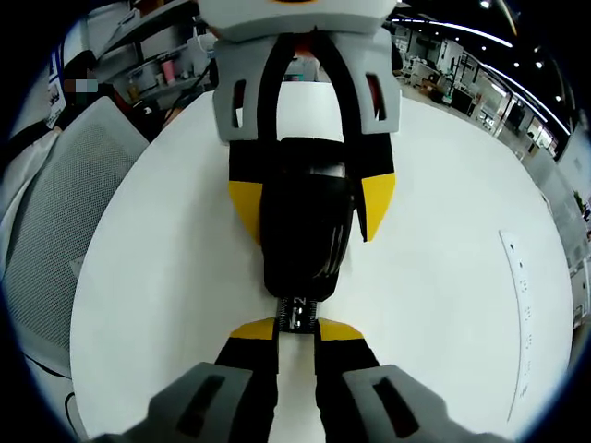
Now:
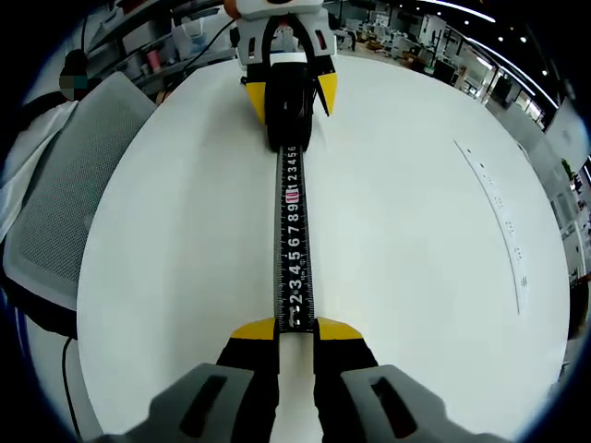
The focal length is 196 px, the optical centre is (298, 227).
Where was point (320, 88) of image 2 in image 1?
[363, 204]
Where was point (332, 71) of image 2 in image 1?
[390, 169]
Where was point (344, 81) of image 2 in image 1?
hidden
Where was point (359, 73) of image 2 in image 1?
hidden
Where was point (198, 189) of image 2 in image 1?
[175, 331]
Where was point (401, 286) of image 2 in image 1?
out of view
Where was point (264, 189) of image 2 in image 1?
hidden
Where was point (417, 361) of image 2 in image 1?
out of view
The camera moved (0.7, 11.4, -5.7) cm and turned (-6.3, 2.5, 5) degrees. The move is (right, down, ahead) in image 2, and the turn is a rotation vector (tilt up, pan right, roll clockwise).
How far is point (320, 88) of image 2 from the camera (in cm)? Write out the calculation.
Same point in image 1: (363, 204)
Lens distortion: too large to triangulate
Estimated depth ≈ 16.1 cm
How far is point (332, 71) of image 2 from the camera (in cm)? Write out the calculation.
Same point in image 1: (390, 169)
Lens distortion: too large to triangulate
Estimated depth ≈ 14.9 cm
